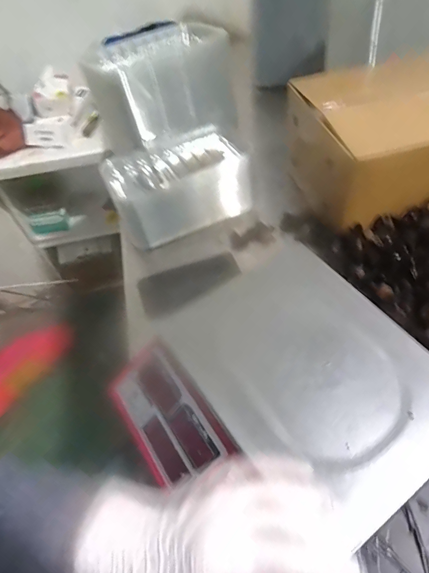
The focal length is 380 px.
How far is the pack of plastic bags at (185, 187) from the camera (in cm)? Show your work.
Endpoints: (115, 206), (247, 155)
Physical size: about 25.3 cm
Apparent size = sqrt((247 - 115)^2 + (206 - 155)^2) = 142 px
Depth = focal length * physical size / apparent size = 380 * 25.3 / 142 = 67.7 cm
